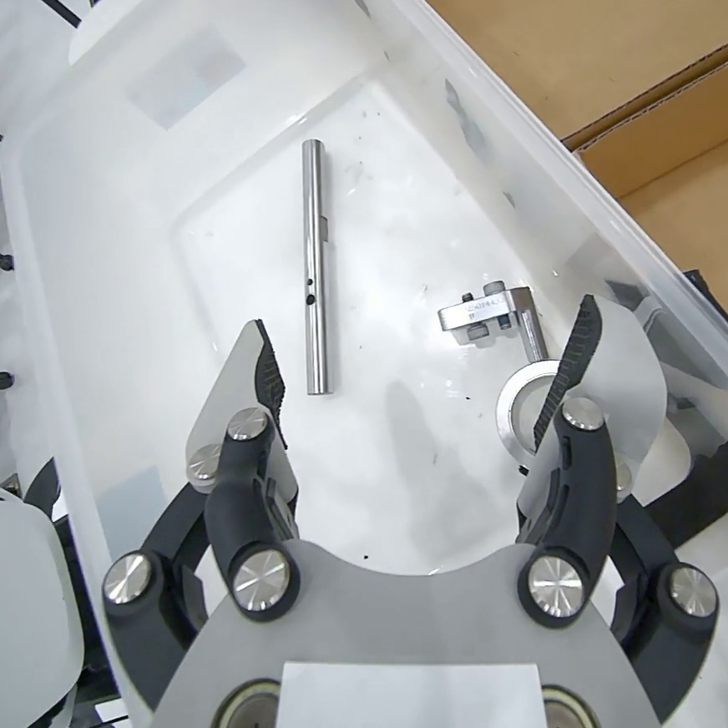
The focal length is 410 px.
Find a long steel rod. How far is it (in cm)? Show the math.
Location: (317, 266)
Edge pixels: (313, 139), (319, 395)
Apparent size = √((319 − 313)² + (395 − 139)²) = 256 px
True size ≈ 15.2 cm
Depth = focal length × true size ÷ apparent size = 410 × 15.2 ÷ 256 = 24.3 cm
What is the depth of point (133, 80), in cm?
20.4
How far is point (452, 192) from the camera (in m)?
0.22
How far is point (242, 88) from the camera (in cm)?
24.0
